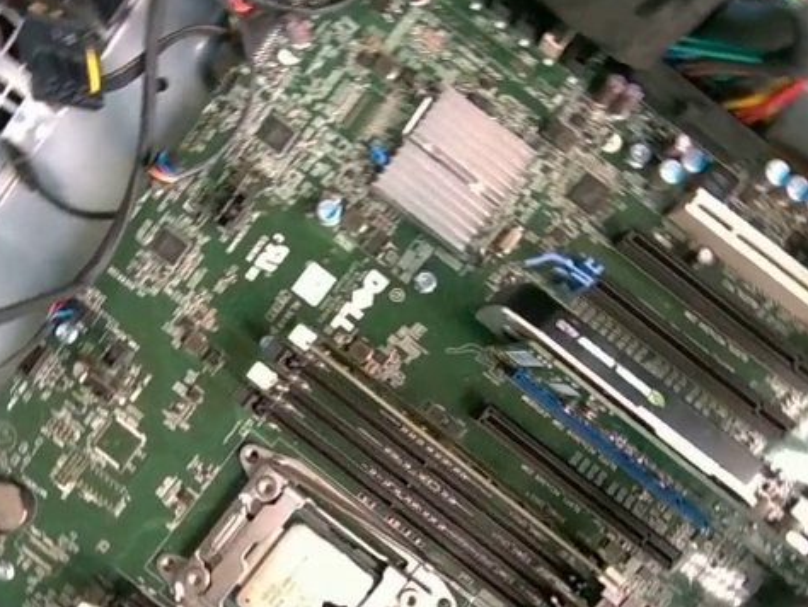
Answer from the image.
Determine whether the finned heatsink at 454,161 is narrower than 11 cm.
Yep.
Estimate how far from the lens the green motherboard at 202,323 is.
Maybe 26.8 cm.
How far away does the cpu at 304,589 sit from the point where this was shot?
The depth is 26.4 cm.
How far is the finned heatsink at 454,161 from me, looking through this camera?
24.5 cm.
